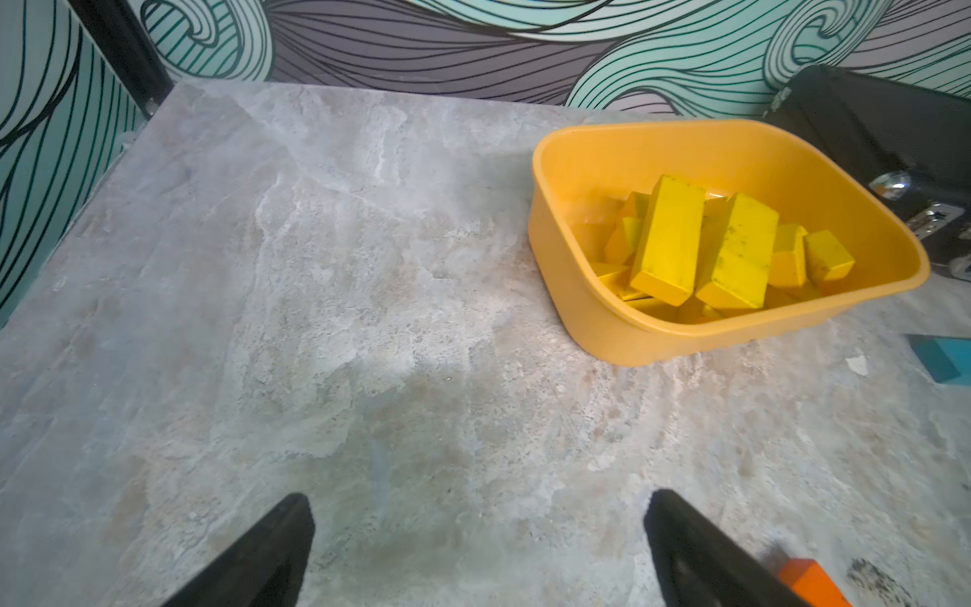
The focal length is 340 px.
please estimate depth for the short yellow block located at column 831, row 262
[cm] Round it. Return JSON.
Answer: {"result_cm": 22}
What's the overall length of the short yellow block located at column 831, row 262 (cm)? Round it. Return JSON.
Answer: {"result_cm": 3}
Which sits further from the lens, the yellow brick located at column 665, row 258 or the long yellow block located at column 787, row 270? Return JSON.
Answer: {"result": "long yellow block"}
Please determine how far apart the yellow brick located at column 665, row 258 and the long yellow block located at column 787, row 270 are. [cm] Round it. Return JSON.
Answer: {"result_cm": 10}
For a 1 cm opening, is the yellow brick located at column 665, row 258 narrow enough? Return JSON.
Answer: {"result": false}
